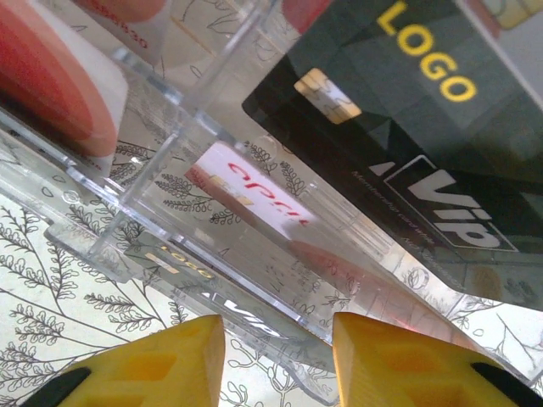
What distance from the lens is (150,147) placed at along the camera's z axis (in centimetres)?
11.9

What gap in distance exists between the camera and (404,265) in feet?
0.499

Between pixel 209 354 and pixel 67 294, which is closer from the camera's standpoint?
pixel 209 354

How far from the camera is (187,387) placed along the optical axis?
0.061 meters

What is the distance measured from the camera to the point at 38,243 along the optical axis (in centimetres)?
11.8

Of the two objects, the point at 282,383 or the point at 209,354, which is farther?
the point at 282,383

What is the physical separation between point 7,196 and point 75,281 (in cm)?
3.8

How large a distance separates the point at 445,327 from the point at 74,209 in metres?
0.172

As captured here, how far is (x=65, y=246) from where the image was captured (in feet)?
0.392

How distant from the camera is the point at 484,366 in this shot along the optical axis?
0.062m

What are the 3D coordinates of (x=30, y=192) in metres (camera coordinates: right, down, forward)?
(-0.084, -0.004, 0.114)

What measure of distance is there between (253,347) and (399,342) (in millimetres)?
86

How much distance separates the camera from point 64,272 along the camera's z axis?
0.397 ft

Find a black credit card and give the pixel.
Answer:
(407, 127)

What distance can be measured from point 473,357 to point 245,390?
0.110 m

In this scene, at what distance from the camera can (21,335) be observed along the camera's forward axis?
0.122 m

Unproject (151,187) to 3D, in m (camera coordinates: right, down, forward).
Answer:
(-0.045, -0.006, 0.122)

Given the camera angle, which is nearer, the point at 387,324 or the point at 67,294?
the point at 387,324
